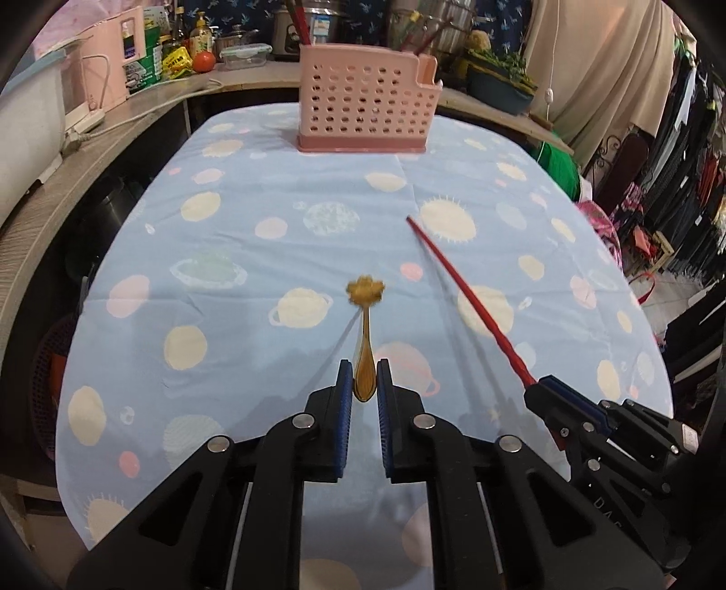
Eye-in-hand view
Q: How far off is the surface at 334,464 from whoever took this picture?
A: 6.6cm
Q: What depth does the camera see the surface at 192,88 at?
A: 35.5cm
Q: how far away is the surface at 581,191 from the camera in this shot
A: 82.8cm
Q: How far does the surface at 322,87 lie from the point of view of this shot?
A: 25.6cm
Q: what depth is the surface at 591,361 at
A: 19.8cm
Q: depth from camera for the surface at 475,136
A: 46.7cm
